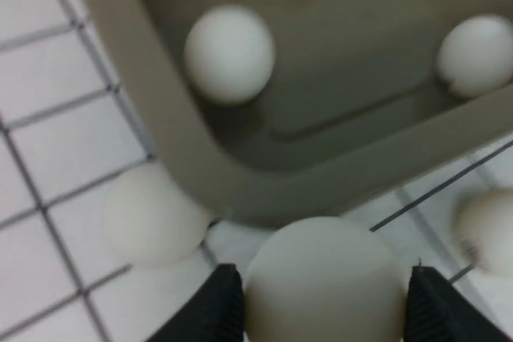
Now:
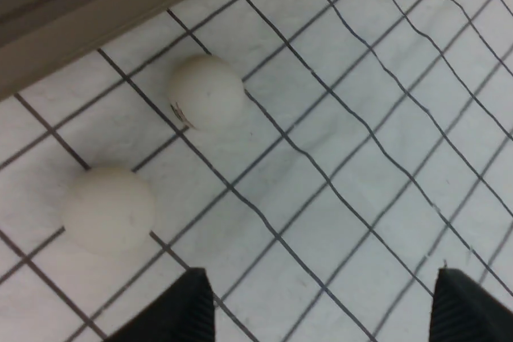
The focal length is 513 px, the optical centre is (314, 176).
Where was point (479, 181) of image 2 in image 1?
out of view
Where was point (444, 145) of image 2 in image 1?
out of view
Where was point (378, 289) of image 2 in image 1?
out of view
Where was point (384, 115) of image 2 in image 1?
out of view
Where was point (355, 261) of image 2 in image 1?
out of view
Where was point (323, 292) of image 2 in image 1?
out of view
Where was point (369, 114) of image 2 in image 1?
out of view
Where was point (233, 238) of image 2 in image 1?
out of view
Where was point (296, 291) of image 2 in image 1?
out of view
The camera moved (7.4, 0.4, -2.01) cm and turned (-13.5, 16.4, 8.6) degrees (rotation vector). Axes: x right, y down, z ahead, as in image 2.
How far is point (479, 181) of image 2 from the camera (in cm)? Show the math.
Same point in image 1: out of view, so can't triangulate
Depth: about 36.6 cm
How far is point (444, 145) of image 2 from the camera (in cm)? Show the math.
Same point in image 1: out of view, so can't triangulate
Depth: about 36.2 cm
